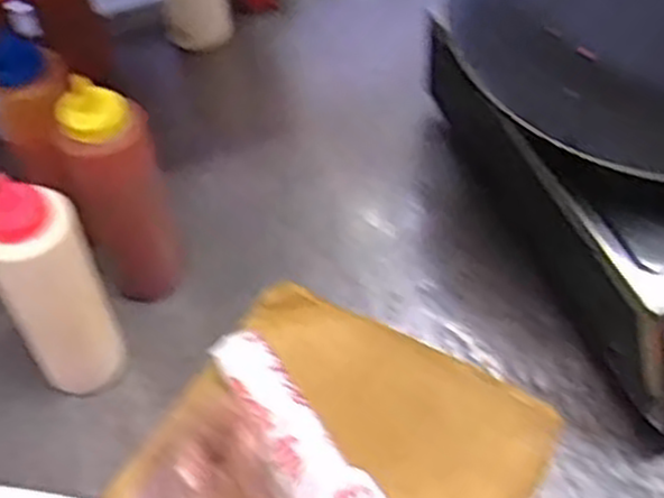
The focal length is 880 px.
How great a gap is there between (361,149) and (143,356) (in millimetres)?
285

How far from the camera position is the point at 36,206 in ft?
1.79

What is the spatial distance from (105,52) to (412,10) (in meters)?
0.32

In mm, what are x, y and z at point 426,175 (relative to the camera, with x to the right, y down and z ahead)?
(85, -66, 786)

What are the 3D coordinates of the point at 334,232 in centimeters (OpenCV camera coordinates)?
(0.2, -1.4, 74.9)

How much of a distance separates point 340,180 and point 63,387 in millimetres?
303

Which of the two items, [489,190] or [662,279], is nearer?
[662,279]

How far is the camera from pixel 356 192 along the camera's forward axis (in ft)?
2.60

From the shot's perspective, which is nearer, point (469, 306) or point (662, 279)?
point (662, 279)

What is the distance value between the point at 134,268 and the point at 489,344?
0.28 m

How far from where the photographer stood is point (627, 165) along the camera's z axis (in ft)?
1.84

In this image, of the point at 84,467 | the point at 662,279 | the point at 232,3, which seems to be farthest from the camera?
the point at 232,3

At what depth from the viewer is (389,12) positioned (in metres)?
0.94

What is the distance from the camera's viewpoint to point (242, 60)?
90.8 centimetres

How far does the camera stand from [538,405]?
2.123 ft

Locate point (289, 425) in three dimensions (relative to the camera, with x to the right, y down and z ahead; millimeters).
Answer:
(-29, 121, 610)

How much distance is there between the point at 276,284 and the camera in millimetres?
718

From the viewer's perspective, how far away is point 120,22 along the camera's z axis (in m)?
0.87

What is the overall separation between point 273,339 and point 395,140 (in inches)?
9.82

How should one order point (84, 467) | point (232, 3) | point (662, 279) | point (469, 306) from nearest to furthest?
point (662, 279) < point (84, 467) < point (469, 306) < point (232, 3)

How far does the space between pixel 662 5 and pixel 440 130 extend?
0.713 feet

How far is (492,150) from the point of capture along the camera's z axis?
771 mm

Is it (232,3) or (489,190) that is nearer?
(489,190)
